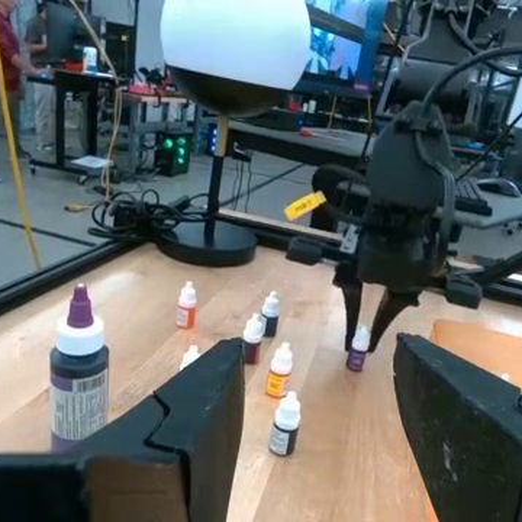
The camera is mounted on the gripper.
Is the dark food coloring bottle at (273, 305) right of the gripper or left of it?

left

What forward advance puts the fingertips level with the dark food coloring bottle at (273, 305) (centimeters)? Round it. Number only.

35

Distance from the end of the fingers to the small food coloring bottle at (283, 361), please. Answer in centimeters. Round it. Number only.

29

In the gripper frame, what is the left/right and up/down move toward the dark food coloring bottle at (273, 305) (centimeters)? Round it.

left by 1 / down by 15

